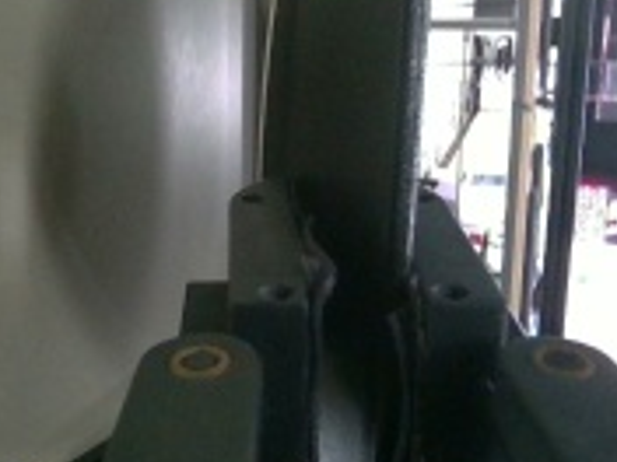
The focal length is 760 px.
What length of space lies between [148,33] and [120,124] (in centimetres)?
2.2

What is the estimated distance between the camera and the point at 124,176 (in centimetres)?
16.1

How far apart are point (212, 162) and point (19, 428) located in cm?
8.9

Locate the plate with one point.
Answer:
(362, 43)

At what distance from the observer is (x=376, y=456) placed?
8.6cm

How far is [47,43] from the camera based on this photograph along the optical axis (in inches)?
5.18

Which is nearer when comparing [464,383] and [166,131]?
[464,383]

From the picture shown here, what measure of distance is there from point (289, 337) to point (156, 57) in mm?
105

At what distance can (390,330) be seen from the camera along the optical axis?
84 mm

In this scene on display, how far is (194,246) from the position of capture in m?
0.197

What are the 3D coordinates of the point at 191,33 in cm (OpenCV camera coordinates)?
(-2.9, -4.8, 18.2)

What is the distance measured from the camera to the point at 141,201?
0.169 meters

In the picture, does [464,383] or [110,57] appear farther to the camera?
[110,57]

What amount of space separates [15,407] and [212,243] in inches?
3.23

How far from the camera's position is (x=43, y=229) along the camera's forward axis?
137 millimetres

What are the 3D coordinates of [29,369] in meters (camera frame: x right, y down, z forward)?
(-0.051, 0.025, 0.138)

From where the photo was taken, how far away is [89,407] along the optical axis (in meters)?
0.157
